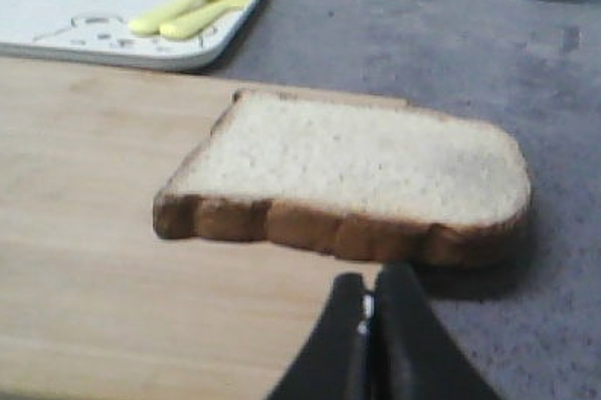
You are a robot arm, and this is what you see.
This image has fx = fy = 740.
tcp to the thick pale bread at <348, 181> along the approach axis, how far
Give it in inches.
Around 6.5 in to go.
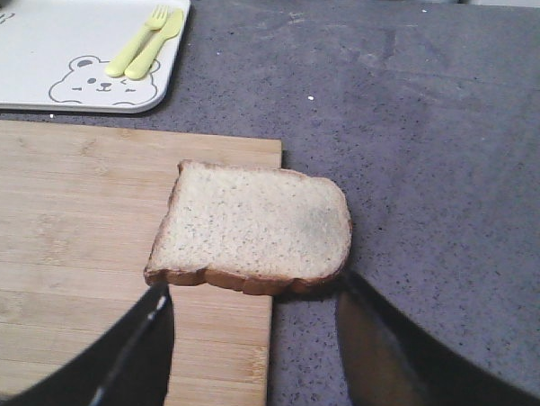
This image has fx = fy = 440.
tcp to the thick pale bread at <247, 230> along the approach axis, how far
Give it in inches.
Around 7.5 in to go.
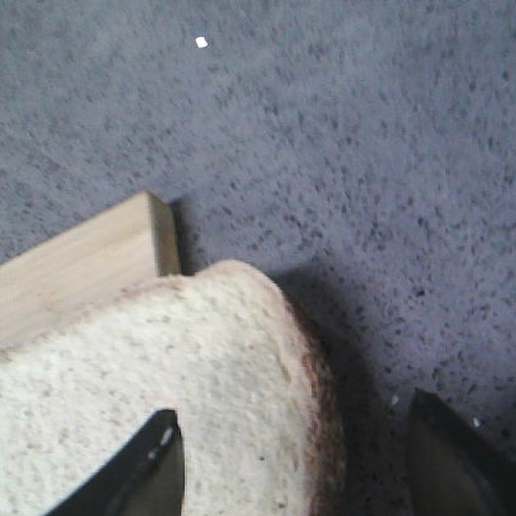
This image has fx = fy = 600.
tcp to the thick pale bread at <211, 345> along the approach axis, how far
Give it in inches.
Around 2.6 in to go.
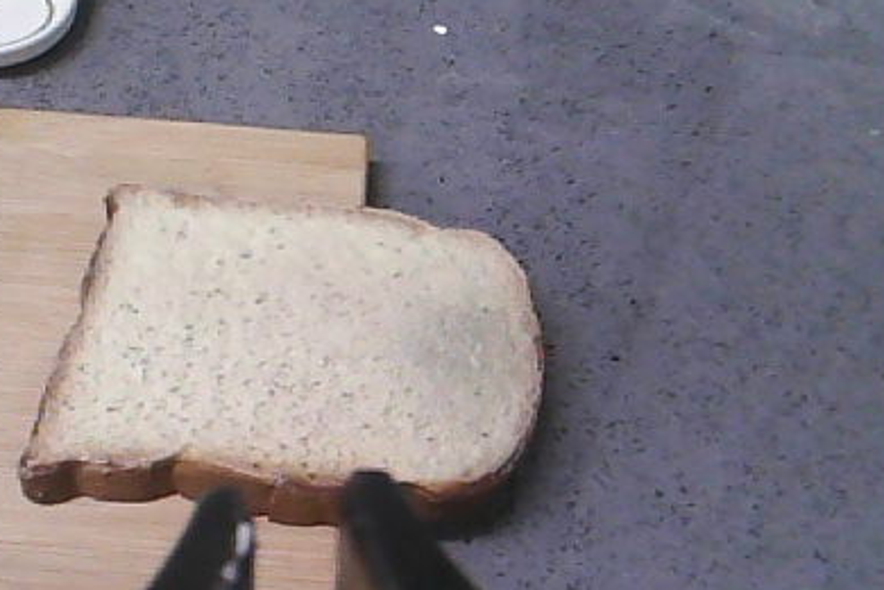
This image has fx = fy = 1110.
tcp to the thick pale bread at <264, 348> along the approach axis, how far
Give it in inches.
Around 7.7 in to go.
